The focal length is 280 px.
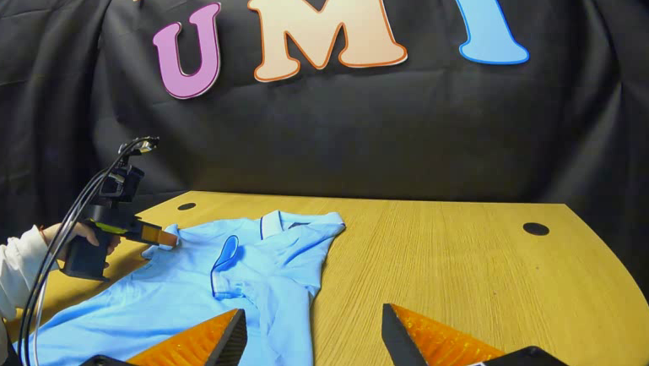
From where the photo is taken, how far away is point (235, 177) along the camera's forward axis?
0.73m

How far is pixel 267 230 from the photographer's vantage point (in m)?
0.49

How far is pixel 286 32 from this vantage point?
1.795 feet

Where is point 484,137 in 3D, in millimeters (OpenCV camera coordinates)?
(351, -117, 508)

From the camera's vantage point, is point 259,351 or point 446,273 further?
point 446,273

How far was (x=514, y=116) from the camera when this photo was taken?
47.0 centimetres

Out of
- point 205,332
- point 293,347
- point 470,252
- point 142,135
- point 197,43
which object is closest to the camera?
point 205,332

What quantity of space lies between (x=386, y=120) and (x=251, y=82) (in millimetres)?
343

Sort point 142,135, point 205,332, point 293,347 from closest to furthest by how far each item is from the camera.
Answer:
point 205,332
point 293,347
point 142,135

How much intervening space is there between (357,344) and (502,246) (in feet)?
0.99

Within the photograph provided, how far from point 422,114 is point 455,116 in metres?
0.07

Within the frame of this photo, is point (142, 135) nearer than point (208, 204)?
No

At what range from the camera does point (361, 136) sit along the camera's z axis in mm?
595

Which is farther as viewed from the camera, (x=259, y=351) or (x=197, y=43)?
(x=197, y=43)

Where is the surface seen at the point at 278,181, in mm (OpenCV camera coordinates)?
(-122, -5, 704)

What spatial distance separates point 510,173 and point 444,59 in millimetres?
324

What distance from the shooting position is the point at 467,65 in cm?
46.9

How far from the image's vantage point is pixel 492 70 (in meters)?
0.45

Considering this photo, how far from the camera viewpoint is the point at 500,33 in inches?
16.32

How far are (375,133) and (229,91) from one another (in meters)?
0.39

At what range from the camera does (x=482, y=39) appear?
0.44 m

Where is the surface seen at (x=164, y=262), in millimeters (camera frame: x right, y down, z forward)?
(-274, 152, 386)

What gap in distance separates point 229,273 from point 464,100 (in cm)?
57.9
